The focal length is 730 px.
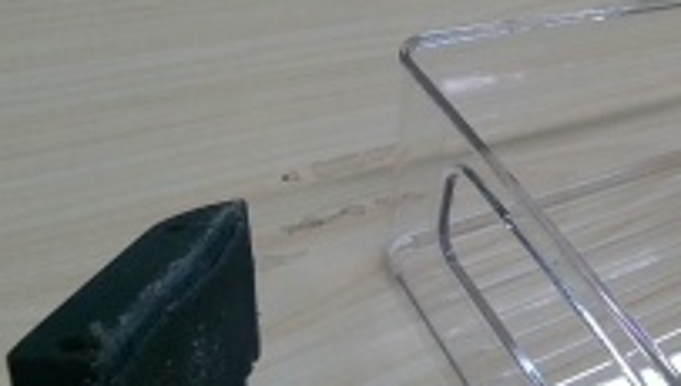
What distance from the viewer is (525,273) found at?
0.776 ft

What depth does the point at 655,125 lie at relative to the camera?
29.8cm

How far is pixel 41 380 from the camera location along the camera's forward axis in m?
0.068

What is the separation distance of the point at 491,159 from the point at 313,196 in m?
0.106

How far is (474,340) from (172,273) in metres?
0.152

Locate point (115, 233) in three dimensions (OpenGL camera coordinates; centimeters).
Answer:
(-6.9, -1.3, -24.8)

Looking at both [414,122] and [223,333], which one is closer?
[223,333]

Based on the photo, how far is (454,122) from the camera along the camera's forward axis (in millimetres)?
176

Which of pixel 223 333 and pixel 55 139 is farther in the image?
pixel 55 139

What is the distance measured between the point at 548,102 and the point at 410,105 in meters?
0.131

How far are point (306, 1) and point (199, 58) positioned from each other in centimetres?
6.7

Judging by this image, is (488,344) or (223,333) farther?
(488,344)

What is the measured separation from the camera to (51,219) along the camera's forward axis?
0.825 feet

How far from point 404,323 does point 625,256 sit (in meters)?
0.084

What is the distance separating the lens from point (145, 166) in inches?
10.66

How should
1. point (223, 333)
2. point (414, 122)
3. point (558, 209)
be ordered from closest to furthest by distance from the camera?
1. point (223, 333)
2. point (414, 122)
3. point (558, 209)

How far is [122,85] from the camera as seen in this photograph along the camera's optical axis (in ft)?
0.999

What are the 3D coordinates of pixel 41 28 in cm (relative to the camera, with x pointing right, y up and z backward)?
(-12.1, 6.8, -33.0)

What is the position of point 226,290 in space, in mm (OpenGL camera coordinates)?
(-13, -11, -90)

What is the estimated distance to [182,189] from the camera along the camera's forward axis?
26.3 cm

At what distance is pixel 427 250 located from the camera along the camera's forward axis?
24.1 cm

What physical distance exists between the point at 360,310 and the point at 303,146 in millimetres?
80

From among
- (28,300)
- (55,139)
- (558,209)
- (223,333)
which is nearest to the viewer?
(223,333)
